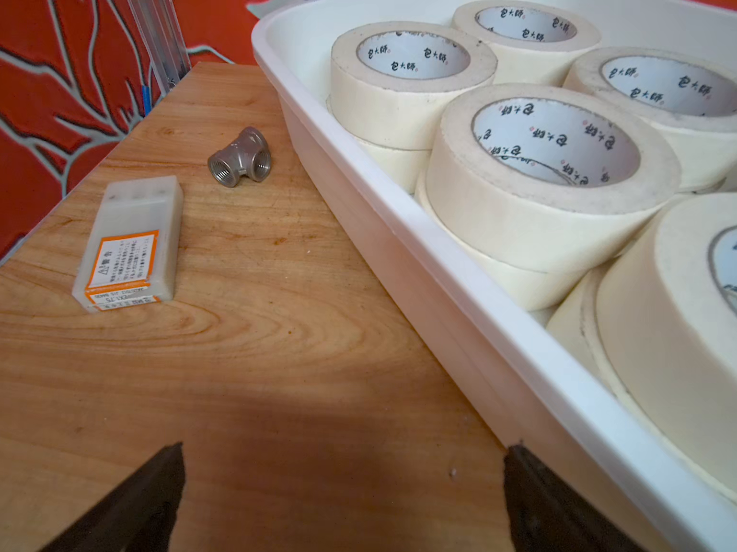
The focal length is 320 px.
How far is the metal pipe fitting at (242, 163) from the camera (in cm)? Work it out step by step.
True size ≈ 4.7 cm
Edges: (219, 182), (267, 143)
Size in pixels = √((267 − 219)² + (182 − 143)²) = 62 px
Distance from the camera = focal length × true size ÷ size in pixels = 320 × 4.7 ÷ 62 = 24.3 cm
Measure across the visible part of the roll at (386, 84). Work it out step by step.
True size ≈ 9.4 cm
Edges: (331, 84), (478, 86)
Size in pixels = √((478 − 331)² + (86 − 84)²) = 147 px
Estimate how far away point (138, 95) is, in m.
0.386
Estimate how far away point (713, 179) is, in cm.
18.3
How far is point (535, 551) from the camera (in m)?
0.077
